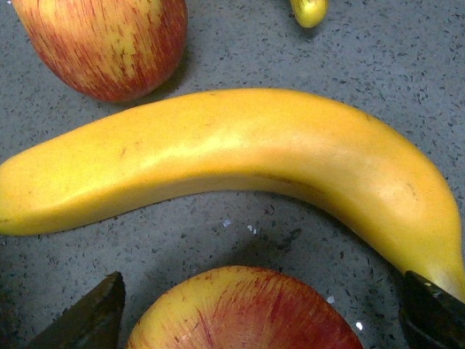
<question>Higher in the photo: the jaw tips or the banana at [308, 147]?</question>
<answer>the banana at [308, 147]</answer>
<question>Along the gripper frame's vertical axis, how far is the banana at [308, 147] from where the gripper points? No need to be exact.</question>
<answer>up by 0.03 metres</answer>
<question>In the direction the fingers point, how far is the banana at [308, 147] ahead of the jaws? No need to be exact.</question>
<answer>about 0.04 metres</answer>
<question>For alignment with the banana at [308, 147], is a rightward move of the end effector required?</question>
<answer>yes</answer>
